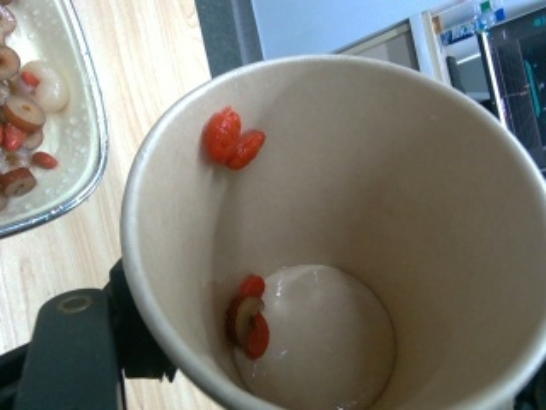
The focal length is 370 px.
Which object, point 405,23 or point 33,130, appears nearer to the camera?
point 33,130

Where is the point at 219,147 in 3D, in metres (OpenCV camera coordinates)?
(-0.013, -0.014, 0.091)

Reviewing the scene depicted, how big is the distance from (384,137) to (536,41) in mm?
1779

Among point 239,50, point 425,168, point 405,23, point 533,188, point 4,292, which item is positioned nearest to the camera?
point 533,188

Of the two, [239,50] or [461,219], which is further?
[239,50]

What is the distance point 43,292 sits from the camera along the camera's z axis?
259mm

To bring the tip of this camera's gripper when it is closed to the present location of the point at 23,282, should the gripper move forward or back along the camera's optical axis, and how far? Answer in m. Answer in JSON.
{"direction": "forward", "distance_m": 0.138}

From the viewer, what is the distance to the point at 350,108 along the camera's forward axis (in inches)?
3.83

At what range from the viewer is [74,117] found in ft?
0.582

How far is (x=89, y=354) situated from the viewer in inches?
2.26

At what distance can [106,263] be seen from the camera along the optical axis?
0.301 metres

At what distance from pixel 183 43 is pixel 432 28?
117.8 cm

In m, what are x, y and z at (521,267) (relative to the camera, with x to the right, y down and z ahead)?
(0.049, 0.012, 0.072)

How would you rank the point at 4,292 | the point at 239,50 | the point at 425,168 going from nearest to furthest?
the point at 425,168
the point at 4,292
the point at 239,50

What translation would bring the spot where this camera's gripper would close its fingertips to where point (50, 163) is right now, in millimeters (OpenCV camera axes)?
(-113, -26, 59)

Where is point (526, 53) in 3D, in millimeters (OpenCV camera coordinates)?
(1013, -604, 1451)

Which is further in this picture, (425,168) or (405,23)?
(405,23)

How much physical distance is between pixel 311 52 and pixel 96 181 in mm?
1462

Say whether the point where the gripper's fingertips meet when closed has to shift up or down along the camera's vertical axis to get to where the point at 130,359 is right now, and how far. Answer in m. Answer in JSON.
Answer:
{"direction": "down", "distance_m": 0.024}

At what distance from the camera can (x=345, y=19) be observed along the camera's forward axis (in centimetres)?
139.2

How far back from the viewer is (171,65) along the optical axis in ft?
1.312

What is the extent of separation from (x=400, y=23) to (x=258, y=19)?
1.986 feet

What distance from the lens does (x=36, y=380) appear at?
53mm

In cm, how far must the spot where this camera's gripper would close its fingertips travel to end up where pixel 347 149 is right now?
2.6

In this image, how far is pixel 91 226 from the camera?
29.6cm

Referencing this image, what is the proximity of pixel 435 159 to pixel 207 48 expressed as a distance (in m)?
1.474

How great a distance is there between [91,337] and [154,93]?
0.352 meters
